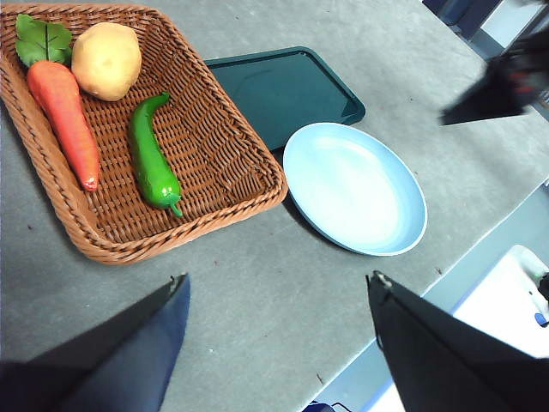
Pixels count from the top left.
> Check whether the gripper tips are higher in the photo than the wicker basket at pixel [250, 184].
No.
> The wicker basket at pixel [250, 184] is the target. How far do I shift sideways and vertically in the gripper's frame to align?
1.3 inches to the left / 1.8 inches down.
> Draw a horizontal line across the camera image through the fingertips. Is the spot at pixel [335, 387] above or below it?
Below.
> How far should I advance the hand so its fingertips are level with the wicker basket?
10.7 inches.
